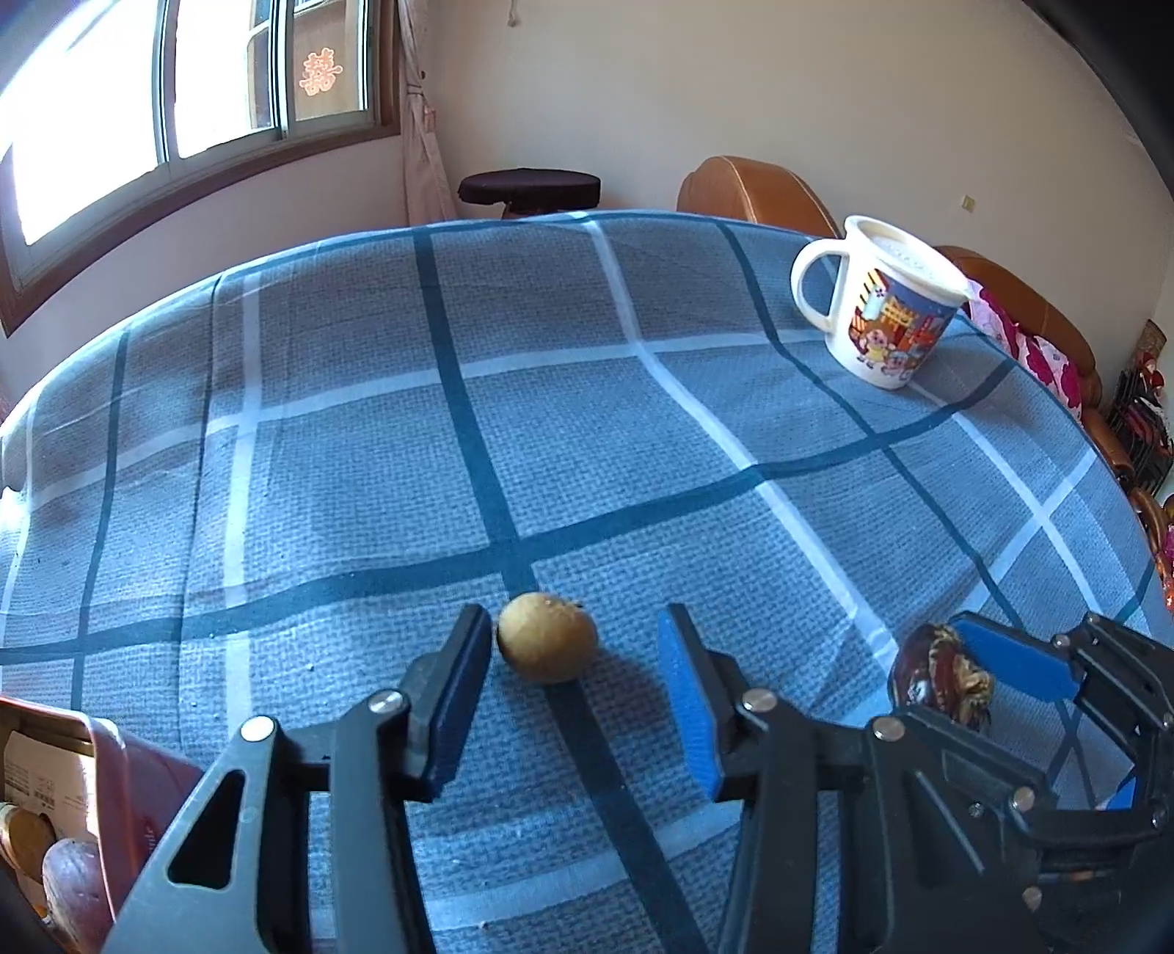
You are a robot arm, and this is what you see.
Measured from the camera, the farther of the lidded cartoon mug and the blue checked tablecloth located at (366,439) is the lidded cartoon mug.
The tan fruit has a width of 1.0 inches.
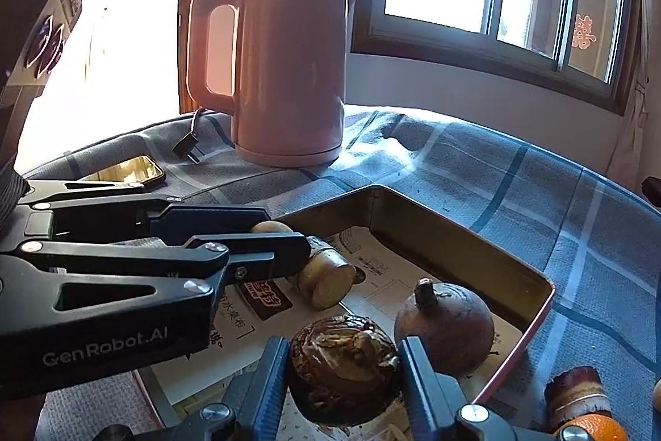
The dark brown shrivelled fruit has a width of 1.4 inches.
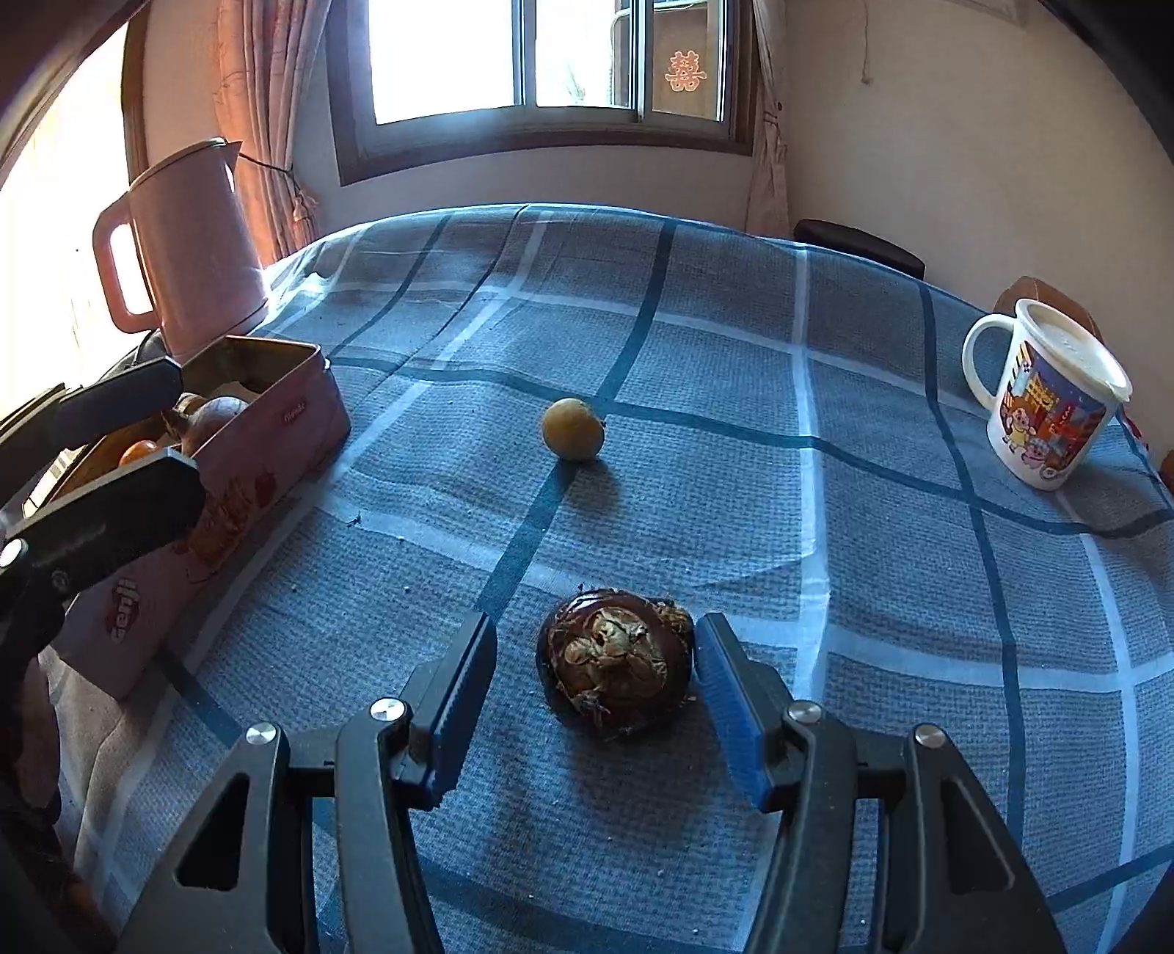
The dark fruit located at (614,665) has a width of 1.7 inches.
